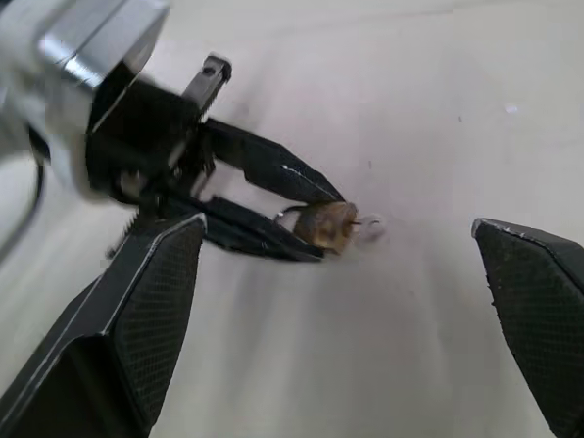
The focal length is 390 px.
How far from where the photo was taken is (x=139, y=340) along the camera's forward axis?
0.065 m

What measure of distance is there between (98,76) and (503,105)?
6.59 inches

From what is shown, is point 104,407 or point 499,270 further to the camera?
point 499,270

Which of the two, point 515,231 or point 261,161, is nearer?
point 515,231

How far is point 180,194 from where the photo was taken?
15.3 cm

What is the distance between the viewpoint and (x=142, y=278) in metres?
0.067

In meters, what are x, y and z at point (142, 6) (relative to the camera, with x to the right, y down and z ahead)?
(-0.040, -0.057, 0.101)

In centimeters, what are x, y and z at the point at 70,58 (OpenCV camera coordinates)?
(-5.5, -4.0, 9.4)

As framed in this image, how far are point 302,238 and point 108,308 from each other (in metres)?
0.095

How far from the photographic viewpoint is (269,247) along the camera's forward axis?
146 mm

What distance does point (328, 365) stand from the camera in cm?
13.3

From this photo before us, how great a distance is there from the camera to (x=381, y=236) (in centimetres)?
14.9

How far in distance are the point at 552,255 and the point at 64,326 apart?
0.086 metres

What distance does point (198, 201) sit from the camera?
15.3 cm

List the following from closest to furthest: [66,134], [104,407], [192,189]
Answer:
1. [104,407]
2. [66,134]
3. [192,189]

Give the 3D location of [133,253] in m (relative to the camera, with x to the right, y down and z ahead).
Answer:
(-0.030, 0.006, 0.073)

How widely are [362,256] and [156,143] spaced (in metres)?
0.087

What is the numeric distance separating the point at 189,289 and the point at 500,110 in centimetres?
16.1

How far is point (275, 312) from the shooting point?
0.478ft

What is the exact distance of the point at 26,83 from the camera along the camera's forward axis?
10.1cm

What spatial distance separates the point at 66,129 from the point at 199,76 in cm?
6.9

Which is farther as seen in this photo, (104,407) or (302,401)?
(302,401)

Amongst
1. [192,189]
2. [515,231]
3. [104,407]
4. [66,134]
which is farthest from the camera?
[192,189]
